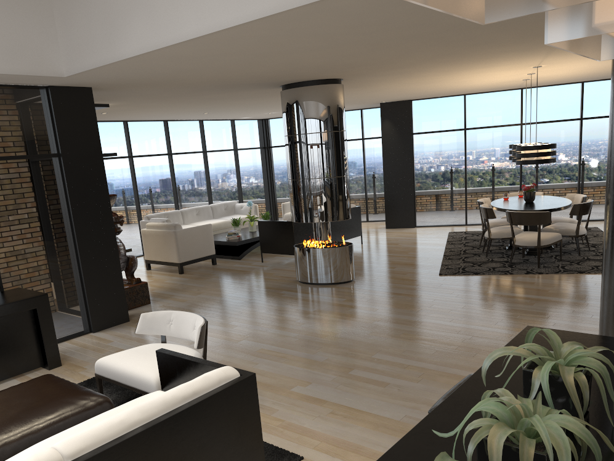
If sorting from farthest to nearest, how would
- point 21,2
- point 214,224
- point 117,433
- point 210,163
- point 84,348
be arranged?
point 210,163
point 214,224
point 84,348
point 21,2
point 117,433

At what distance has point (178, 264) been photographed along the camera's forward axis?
917 cm

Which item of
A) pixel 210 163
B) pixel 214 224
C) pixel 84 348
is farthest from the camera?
pixel 210 163

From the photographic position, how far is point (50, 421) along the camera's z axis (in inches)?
122

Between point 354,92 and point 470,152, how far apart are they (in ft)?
12.2

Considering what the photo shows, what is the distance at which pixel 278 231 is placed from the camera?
365 inches

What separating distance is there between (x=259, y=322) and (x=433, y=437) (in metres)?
4.81

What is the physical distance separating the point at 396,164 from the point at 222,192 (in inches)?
164

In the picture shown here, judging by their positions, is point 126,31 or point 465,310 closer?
point 126,31

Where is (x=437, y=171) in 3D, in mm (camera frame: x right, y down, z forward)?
(2835, -1278, 11994)

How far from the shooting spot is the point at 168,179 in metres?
12.0

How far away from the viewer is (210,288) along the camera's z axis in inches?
314

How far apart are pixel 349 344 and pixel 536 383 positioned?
3.84m

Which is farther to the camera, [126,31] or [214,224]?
[214,224]

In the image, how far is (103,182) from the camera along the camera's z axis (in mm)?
6332

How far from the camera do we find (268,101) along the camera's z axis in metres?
9.58

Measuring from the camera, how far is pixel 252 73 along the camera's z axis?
245 inches

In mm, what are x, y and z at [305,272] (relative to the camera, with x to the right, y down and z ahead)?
(-18, 594, 7727)

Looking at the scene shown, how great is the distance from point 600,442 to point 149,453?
1.77 metres

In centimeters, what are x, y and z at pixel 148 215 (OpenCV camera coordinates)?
(-326, -30, 1121)

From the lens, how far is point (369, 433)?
11.5ft

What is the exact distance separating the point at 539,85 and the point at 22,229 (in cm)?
958
